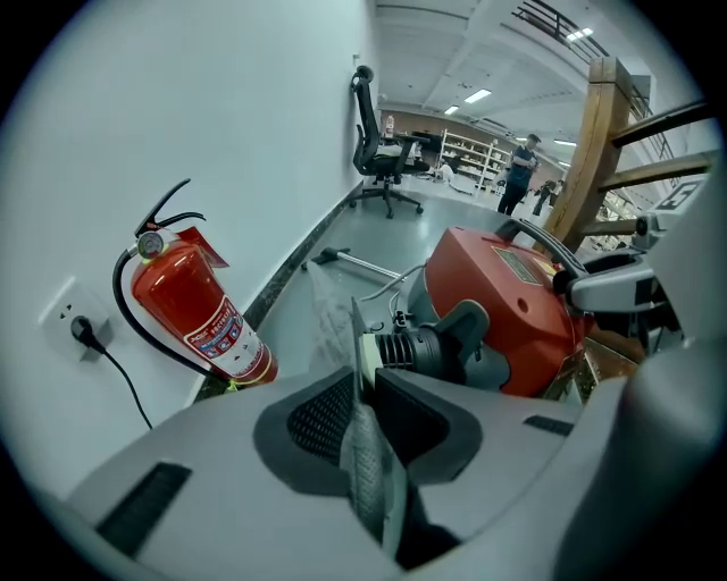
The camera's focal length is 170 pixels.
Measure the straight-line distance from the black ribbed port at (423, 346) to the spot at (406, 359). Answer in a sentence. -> Measured point to point, the black ribbed port at (423, 346) and the spot at (406, 359) are 1.6 cm apart.
